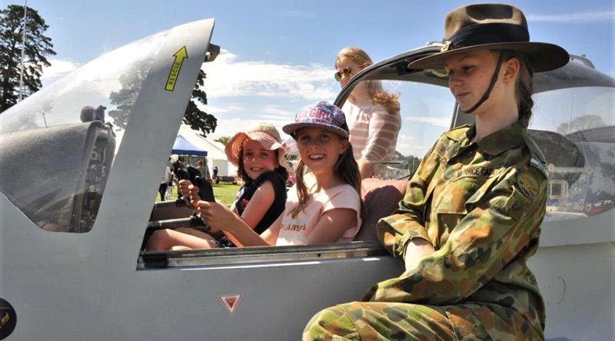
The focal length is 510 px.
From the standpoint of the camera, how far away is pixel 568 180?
2617 mm

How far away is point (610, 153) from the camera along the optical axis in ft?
8.96

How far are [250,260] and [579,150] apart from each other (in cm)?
192

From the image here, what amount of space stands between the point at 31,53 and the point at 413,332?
2285cm

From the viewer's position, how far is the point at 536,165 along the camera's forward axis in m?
1.70

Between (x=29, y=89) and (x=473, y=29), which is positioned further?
(x=29, y=89)

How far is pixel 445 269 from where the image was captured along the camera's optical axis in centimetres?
161

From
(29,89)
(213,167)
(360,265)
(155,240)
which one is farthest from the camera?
(213,167)

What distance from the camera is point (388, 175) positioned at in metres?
3.23

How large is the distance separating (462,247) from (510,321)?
1.00 ft

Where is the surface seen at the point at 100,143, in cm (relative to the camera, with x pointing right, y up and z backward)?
(-70, 9, -172)

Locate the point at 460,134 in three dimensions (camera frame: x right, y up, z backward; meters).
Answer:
(0.63, 0.15, -2.08)

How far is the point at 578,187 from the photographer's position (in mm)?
2625

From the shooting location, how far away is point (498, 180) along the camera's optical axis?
1.69 m

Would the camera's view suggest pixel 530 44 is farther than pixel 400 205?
No

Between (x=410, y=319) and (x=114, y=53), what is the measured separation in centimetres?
149

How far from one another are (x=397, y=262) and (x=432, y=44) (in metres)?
1.02

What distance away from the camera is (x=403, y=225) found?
6.42 feet

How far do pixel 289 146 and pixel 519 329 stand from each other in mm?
1824

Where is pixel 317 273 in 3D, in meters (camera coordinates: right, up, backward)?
(0.04, -0.37, -1.80)

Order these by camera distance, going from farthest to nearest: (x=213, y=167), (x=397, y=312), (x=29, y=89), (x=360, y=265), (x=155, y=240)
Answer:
(x=213, y=167) > (x=29, y=89) > (x=155, y=240) > (x=360, y=265) > (x=397, y=312)

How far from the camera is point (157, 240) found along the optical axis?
229cm
